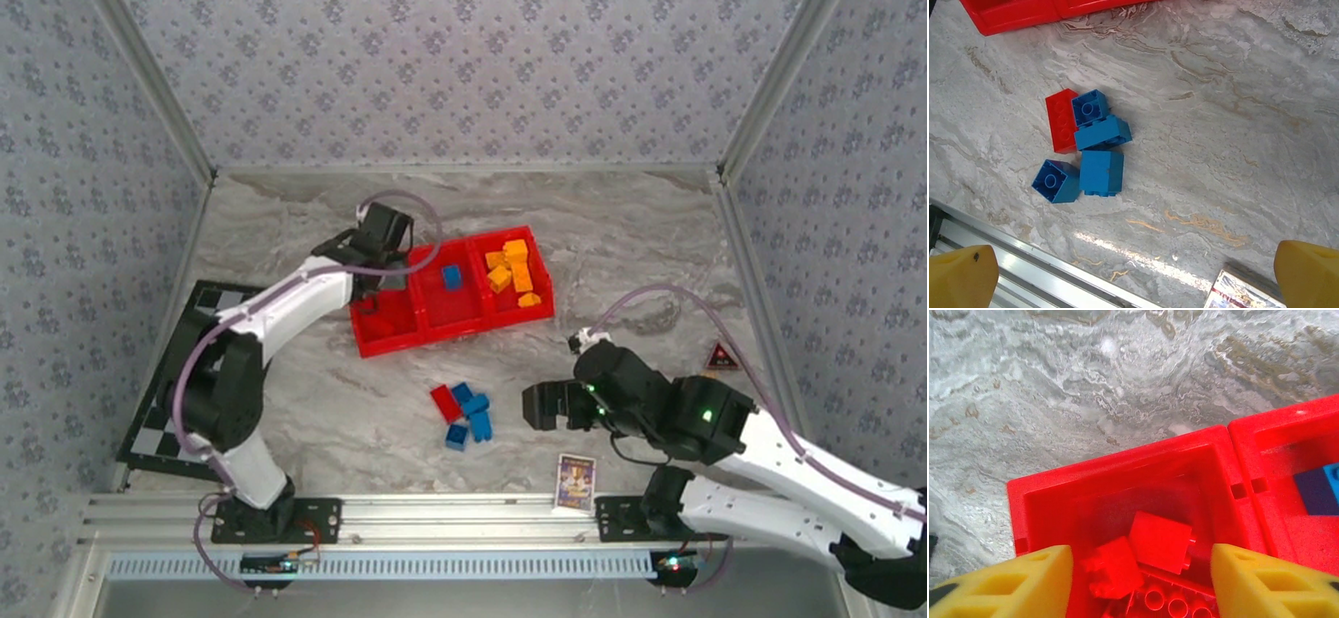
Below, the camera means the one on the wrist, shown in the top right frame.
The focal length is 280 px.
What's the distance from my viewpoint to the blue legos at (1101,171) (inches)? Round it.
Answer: The blue legos at (1101,171) sits about 10 in away.
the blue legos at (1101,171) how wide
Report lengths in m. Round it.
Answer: Looks like 0.04 m.
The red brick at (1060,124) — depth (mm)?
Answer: Somewhere near 302 mm.
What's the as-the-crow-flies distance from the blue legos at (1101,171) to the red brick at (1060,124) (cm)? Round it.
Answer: It comes to 8 cm.
